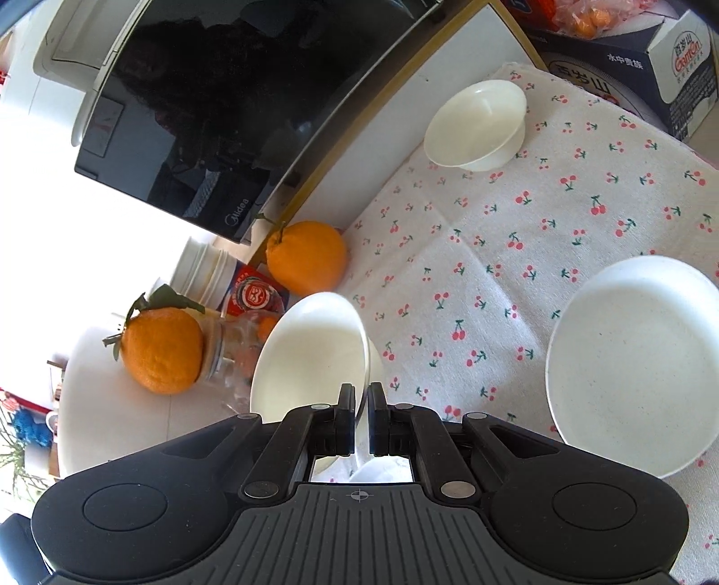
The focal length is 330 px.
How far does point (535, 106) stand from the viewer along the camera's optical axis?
0.254 metres

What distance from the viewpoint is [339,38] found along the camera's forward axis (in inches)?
9.85

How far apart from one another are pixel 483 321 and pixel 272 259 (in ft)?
0.795

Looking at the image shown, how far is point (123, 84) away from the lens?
0.213 meters

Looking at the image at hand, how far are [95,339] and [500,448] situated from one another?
47.3cm

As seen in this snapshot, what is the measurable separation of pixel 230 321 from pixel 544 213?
0.344 m

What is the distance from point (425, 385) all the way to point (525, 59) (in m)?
0.445

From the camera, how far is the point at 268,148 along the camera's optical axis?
12.46 inches

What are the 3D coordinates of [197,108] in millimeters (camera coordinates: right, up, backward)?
(-164, 203, -263)

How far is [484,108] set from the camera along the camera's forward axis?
27.4 centimetres

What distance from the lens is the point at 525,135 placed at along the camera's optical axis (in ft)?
0.857

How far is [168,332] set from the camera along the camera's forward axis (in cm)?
30.0

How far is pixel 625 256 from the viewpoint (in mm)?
171

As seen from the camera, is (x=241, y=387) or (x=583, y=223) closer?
(x=583, y=223)

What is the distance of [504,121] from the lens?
10.63 inches

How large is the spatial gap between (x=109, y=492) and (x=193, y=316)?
34.8 cm

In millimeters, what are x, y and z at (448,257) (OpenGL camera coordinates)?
(79, 48, -294)

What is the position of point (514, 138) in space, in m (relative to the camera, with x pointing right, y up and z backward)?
(0.129, 0.144, -0.234)

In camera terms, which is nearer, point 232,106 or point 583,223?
point 583,223

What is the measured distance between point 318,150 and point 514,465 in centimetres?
42.5

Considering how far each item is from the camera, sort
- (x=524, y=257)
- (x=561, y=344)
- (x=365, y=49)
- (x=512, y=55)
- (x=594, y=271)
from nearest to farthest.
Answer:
(x=561, y=344) < (x=594, y=271) < (x=524, y=257) < (x=365, y=49) < (x=512, y=55)

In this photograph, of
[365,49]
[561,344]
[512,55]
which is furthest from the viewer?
[512,55]

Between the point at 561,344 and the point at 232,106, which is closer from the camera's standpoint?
the point at 561,344
